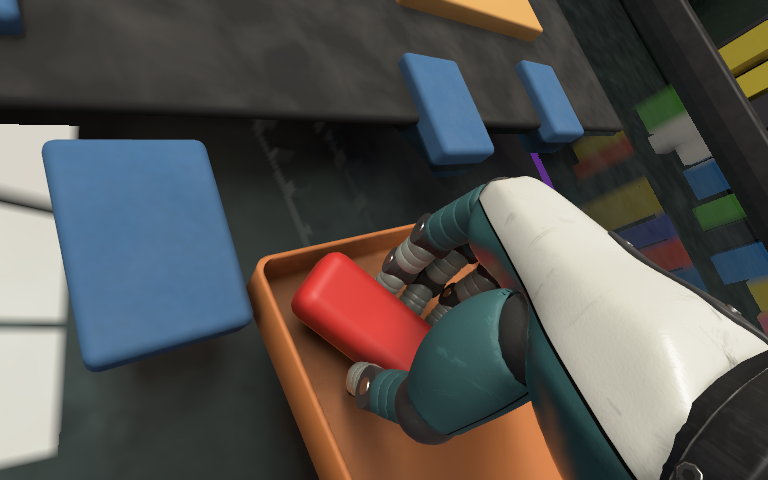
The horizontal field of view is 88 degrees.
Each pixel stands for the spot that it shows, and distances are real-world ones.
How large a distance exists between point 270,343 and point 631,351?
0.478ft

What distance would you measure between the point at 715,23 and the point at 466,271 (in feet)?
13.562

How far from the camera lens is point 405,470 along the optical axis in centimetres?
18.4

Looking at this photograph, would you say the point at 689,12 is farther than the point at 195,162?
Yes

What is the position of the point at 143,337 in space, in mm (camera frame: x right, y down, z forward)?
(-90, 36, 149)

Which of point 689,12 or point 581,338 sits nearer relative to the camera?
point 581,338

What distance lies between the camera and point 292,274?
20.7cm

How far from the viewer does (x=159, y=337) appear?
15.2 cm

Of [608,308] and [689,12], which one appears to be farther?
[689,12]

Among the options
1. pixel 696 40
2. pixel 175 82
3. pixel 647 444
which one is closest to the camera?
pixel 647 444

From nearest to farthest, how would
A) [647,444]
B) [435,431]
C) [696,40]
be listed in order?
[647,444] → [435,431] → [696,40]

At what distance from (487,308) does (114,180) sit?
15.6 cm

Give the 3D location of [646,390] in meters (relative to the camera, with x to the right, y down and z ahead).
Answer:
(0.042, 0.024, 0.064)

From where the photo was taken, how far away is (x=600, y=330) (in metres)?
0.074

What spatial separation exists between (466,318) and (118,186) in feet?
0.491

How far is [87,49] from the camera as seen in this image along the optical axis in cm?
18.9

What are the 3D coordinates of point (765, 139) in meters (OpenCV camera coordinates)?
(0.911, -0.240, 0.957)

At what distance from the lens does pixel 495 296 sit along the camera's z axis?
100mm

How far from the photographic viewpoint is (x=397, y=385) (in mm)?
134

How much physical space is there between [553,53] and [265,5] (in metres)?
0.398

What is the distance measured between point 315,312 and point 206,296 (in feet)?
0.150

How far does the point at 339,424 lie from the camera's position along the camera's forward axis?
0.181 metres

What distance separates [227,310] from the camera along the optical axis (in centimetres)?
16.9
